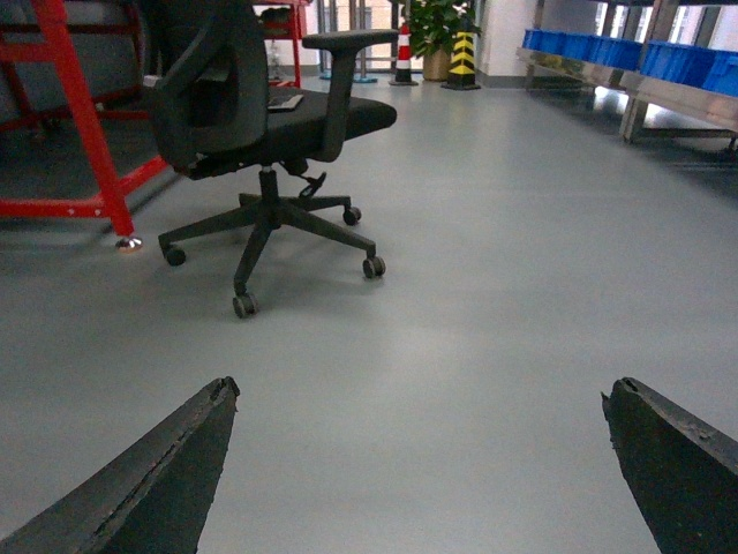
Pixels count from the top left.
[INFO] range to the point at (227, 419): 0.101 meters
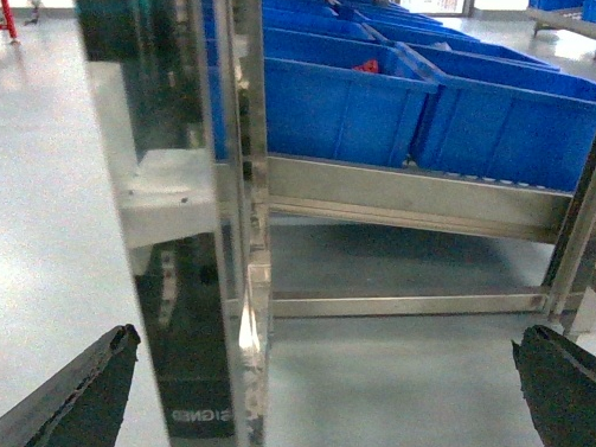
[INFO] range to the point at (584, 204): 0.822 meters
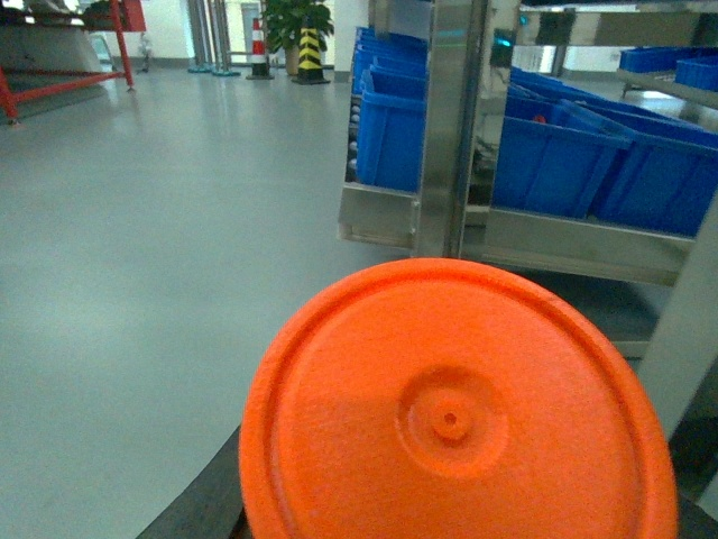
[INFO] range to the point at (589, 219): 0.883 meters
